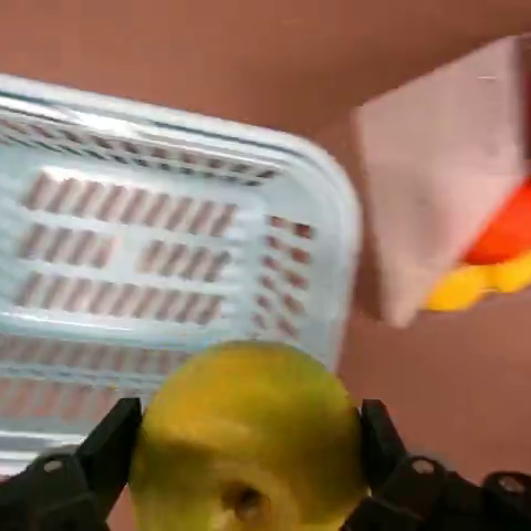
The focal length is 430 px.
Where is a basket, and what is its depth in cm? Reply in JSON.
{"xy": [108, 237], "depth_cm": 41.6}
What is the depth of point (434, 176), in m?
0.30
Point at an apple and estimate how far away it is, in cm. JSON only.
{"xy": [248, 441], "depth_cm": 11.6}
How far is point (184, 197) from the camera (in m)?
0.42
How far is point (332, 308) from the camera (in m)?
0.26
